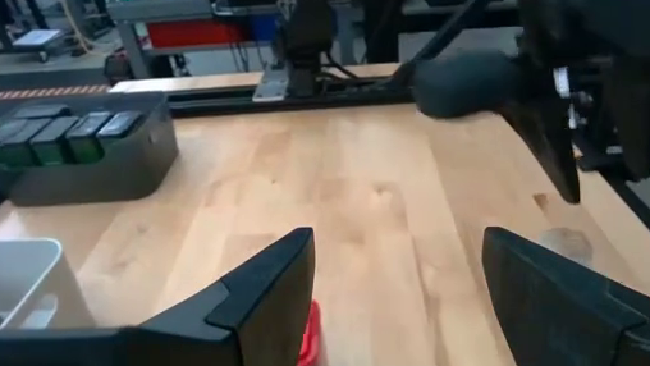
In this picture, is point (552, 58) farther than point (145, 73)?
No

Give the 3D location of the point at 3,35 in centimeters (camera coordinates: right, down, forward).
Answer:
(-301.9, -139.4, 411.3)

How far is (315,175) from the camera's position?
51.5cm

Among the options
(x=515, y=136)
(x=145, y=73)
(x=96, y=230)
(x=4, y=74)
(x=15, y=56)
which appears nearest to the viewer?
(x=96, y=230)

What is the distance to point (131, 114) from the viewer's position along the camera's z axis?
507mm

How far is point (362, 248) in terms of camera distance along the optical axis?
40.5cm

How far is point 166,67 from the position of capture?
2.67 meters

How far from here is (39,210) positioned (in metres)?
0.52

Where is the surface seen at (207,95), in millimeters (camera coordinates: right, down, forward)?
(-195, -147, 712)

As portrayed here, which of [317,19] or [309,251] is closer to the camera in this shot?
[309,251]

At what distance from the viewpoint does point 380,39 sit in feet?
2.98

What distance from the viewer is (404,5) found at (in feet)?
2.98

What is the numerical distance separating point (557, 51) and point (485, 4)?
1.407 ft

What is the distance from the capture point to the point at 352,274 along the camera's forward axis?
380mm

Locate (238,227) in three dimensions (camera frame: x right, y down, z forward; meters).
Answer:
(-0.091, 0.047, 0.451)

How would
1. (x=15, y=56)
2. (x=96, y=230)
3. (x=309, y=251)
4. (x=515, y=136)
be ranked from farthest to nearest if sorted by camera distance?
(x=15, y=56)
(x=515, y=136)
(x=96, y=230)
(x=309, y=251)

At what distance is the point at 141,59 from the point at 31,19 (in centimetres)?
303.4

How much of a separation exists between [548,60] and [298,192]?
12.83 inches

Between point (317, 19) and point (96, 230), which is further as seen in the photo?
point (317, 19)

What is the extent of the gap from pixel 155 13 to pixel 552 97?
2396 mm

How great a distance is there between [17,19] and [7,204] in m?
4.93

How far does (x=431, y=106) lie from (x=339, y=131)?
0.39m

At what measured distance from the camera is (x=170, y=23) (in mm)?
2274
